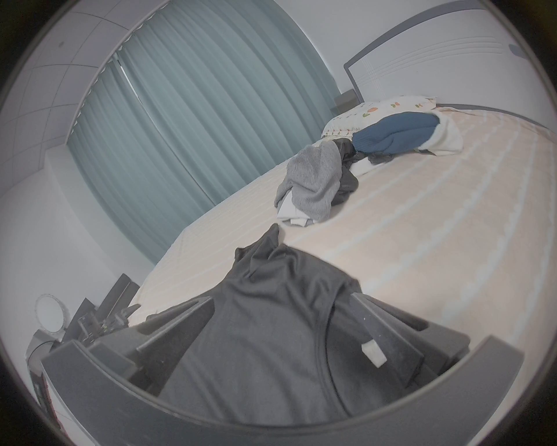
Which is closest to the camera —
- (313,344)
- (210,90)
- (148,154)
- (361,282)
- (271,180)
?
(313,344)

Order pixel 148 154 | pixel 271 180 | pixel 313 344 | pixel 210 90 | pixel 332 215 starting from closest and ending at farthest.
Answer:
pixel 313 344, pixel 332 215, pixel 271 180, pixel 210 90, pixel 148 154

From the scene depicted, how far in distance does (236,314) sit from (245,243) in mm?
211

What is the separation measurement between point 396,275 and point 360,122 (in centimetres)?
68.8

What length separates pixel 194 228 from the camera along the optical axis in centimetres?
105.3

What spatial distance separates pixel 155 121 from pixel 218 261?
1721 mm

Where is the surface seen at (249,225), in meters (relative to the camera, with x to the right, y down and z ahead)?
(-0.094, 0.007, 0.491)

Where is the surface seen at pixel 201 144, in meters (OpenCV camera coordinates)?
(-0.742, -0.761, 1.263)

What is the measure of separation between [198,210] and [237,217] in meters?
1.200

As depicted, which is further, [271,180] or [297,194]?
[271,180]

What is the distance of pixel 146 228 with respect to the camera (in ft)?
5.479

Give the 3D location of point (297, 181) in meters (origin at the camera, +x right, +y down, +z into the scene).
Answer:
(0.044, -0.093, 0.331)

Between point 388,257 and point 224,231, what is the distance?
1.802 ft

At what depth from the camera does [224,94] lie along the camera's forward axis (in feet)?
3.470

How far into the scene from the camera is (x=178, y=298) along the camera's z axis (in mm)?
362

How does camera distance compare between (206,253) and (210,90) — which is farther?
(210,90)

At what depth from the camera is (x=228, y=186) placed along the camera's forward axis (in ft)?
4.856

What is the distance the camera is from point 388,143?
296mm

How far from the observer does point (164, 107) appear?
1031mm

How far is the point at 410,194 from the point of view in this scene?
0.210 m

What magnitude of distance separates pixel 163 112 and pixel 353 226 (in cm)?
187.5

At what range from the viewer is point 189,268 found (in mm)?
493

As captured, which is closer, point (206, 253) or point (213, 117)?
point (206, 253)
